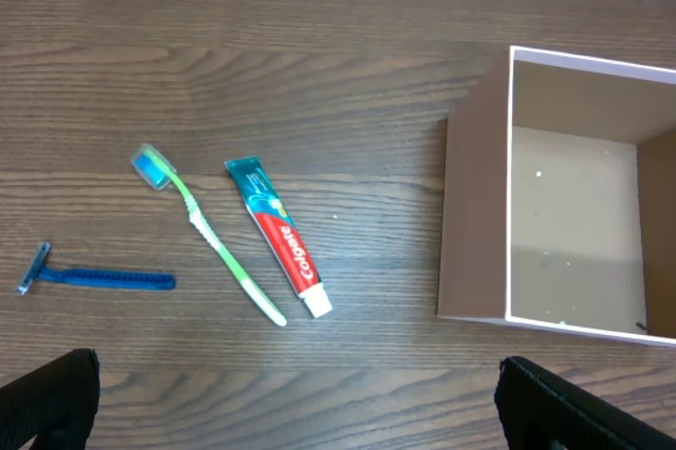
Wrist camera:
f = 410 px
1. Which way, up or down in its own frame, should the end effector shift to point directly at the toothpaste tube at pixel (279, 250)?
down
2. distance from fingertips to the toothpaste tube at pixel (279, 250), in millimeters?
226
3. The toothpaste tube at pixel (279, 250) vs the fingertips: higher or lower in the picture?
higher
